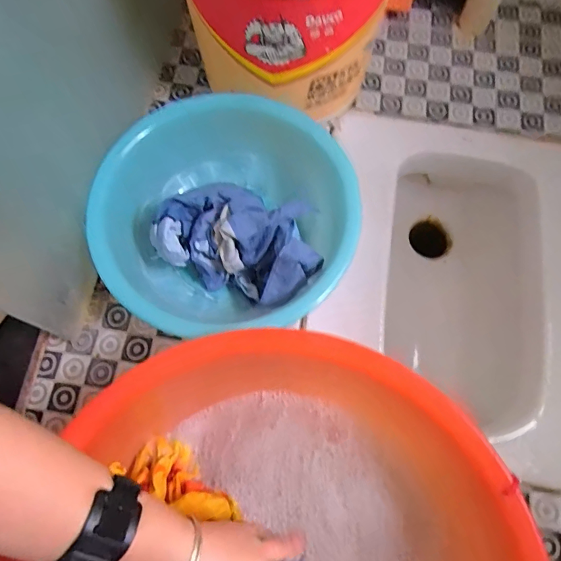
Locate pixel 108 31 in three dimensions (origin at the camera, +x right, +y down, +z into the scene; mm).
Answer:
(-235, -342, 603)

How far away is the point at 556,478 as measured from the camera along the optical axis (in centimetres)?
52.1

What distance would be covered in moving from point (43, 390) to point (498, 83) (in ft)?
2.661

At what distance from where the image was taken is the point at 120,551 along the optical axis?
294mm

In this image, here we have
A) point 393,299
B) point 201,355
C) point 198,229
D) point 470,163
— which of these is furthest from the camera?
point 393,299

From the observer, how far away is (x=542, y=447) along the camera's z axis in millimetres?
543

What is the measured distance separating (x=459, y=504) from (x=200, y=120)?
54.4 cm

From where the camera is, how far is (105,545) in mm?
289

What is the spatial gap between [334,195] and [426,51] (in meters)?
0.388

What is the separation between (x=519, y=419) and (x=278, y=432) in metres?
0.315

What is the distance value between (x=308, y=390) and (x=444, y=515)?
0.633ft

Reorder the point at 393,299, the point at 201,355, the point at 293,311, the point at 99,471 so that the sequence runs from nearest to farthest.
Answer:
1. the point at 99,471
2. the point at 201,355
3. the point at 293,311
4. the point at 393,299

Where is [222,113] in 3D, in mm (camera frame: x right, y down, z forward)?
(-74, -215, 566)

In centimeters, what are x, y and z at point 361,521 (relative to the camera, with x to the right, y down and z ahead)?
(8.6, 25.8, 47.0)

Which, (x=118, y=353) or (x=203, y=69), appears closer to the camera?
(x=118, y=353)

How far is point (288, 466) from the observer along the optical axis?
0.489 metres

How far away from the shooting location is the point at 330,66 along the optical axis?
1.848ft

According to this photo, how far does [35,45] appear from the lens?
1.883ft

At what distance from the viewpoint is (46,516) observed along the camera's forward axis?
30.1cm

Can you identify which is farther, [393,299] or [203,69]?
[393,299]

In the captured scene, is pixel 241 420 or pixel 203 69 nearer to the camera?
pixel 241 420

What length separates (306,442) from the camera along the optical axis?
49.7 cm

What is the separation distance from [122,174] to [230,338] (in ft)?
0.894
